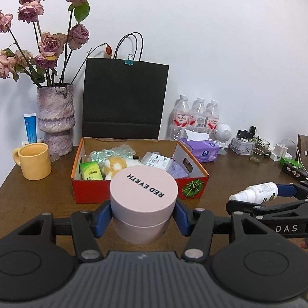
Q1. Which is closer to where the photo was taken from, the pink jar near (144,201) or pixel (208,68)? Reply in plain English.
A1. When the pink jar near (144,201) and pixel (208,68) are compared by distance to the camera, the closer is the pink jar near (144,201).

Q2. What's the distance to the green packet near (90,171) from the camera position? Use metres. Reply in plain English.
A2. The depth at the green packet near (90,171) is 0.441 metres.

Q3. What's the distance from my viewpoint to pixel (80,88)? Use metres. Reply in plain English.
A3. The distance between the lens and pixel (80,88) is 0.570 metres.

